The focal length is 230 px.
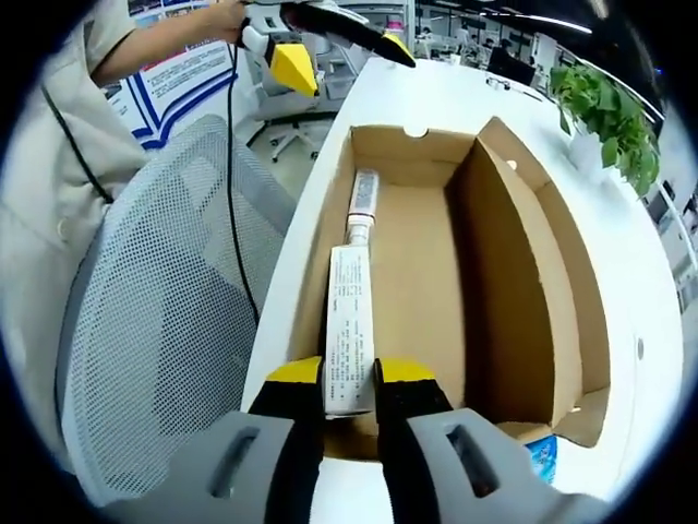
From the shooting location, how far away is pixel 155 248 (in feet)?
0.501

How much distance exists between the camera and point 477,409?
0.473 ft

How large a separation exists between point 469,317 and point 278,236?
24.7cm

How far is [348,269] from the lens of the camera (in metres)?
0.169

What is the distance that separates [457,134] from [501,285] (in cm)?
17.3

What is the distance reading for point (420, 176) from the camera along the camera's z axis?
10.83 inches

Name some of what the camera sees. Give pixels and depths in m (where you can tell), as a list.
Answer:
- long white tube [349, 317]: 0.142 m
- grey mesh chair [142, 359]
- black cable [229, 197]

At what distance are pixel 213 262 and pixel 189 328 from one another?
0.073m

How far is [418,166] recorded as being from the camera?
263 millimetres

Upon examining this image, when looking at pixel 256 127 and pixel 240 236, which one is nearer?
pixel 240 236

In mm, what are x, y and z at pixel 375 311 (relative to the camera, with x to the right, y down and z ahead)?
(23, 49, 206)

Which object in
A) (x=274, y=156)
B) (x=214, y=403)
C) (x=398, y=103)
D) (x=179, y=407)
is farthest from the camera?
(x=274, y=156)

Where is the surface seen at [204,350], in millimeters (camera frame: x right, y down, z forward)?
(-145, 92, 181)

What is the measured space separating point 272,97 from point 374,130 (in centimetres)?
186.5

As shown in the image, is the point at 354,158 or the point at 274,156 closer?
the point at 354,158

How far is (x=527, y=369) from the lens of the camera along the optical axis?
0.109 meters

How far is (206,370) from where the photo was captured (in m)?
0.176

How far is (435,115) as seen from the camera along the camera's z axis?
436 millimetres
